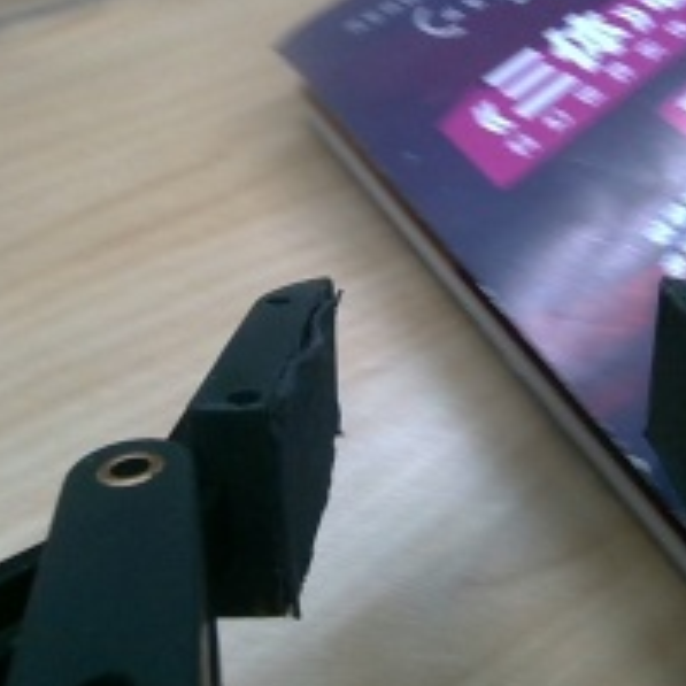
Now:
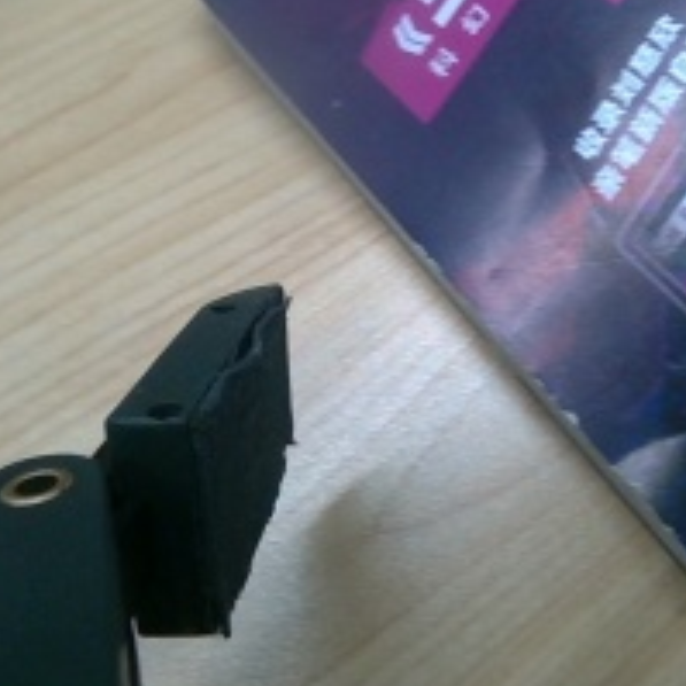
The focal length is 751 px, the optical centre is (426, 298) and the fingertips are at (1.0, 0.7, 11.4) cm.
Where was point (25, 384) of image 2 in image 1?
[139, 422]
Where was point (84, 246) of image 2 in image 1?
[191, 304]
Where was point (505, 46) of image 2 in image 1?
[584, 146]
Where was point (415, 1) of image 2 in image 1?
[499, 94]
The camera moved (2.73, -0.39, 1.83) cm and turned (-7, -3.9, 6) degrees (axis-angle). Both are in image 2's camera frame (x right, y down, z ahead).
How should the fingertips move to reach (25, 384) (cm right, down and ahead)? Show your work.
In image 1: (139, 422)
Lens distortion: small
With the camera's turn undone = (139, 422) rotated by (7, 3.9, -6) degrees = (209, 353)
Shift in x = 209 - 25 = 184 px
Pixels from centre = 209 - 426 = -217 px
Depth = (focal length * move right - pixels from centre * move ahead) / shift = (751 * 2.73 - (-217) * 1.83) / 184 = (2050.23 - (-397.11)) / 184 = 2447.34 / 184 = 13.3 cm
Right of the camera = (x - centre x) * depth / focal length = (25 - 426) * 13.3 / 751 = -7.1 cm
Down from the camera = (y - centre y) * depth / focal length = (384 - 298) * 13.3 / 751 = 1.5 cm
From the fingertips = (right, down, depth) - fingertips = (-7.1, 1.5, 13.3) - (1.0, 0.7, 11.4) = (-8.1, 0.8, 1.9) cm
Is that point where the fingertips would close? no
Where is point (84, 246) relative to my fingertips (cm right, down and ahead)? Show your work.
In image 1: (191, 304)
Lens distortion: small
With the camera's turn undone = (191, 304) rotated by (7, 3.9, -6) degrees = (242, 234)
Shift in x = 242 - 84 = 158 px
Pixels from centre = 242 - 426 = -184 px
Depth = (focal length * move right - pixels from centre * move ahead) / shift = (751 * 2.73 - (-184) * 1.83) / 158 = (2050.23 - (-336.72)) / 158 = 2386.95 / 158 = 15.1 cm
Right of the camera = (x - centre x) * depth / focal length = (84 - 426) * 15.1 / 751 = -6.9 cm
Down from the camera = (y - centre y) * depth / focal length = (246 - 298) * 15.1 / 751 = -1.0 cm
From the fingertips = (right, down, depth) - fingertips = (-6.9, -1.0, 15.1) - (1.0, 0.7, 11.4) = (-7.9, -1.7, 3.7) cm
Is that point where the fingertips would close? no
